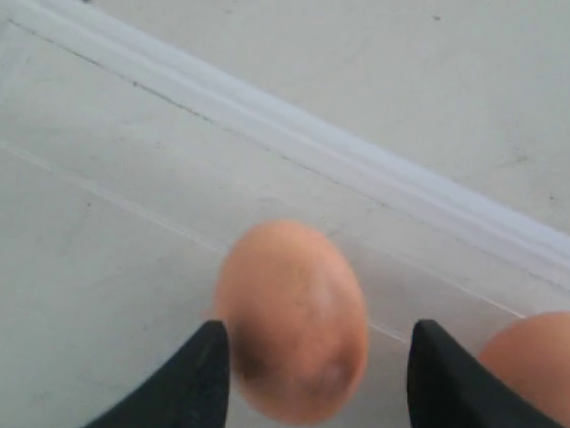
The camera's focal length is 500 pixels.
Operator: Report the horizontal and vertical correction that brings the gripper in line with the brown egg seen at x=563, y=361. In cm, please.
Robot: Right: 6.2 cm, then down: 0.7 cm.
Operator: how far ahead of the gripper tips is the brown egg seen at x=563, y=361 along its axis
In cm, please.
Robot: 0.7 cm.
